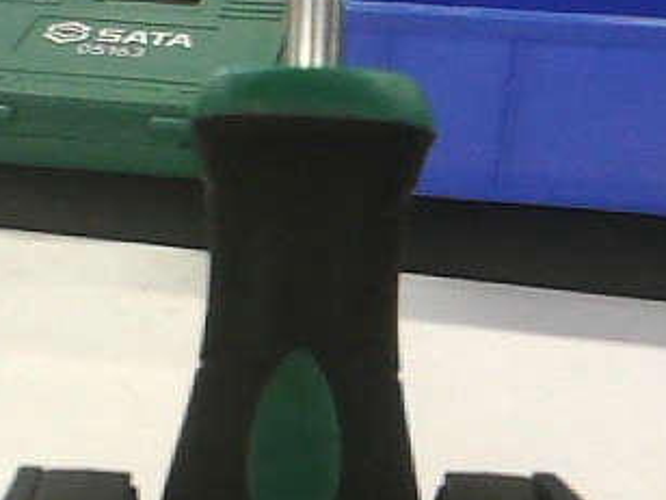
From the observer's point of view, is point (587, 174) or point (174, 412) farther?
point (587, 174)

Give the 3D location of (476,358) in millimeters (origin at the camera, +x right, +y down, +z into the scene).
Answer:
(105, 80, 788)

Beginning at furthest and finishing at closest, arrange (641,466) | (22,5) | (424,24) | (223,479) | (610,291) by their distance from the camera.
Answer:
(22,5) → (610,291) → (424,24) → (641,466) → (223,479)

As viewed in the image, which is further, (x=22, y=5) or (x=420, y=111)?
(x=22, y=5)

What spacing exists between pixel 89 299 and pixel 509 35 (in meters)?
0.379

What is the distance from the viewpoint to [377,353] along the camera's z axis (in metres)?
0.102

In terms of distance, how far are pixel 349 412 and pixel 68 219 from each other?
0.846 metres

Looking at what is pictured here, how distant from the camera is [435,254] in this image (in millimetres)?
873

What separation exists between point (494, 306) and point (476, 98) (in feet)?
0.532

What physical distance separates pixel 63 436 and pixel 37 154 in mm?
296

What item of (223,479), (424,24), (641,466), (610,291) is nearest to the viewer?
(223,479)

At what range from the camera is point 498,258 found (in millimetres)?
868

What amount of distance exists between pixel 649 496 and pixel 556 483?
2.019 feet

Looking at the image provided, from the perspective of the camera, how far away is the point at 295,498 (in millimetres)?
95

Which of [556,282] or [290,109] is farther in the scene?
[556,282]

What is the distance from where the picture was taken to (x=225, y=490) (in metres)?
0.096

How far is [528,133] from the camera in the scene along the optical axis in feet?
2.768

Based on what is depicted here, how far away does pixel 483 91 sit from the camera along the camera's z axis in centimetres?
82.9

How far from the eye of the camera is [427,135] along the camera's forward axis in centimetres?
10.3

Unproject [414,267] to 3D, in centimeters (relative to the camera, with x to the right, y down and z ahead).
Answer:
(6.6, 1.4, 87.0)

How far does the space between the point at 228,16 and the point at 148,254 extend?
26.2cm

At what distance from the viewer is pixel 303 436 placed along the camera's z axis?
0.317ft

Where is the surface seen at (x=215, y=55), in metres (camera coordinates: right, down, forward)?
(-0.104, -0.172, 0.945)
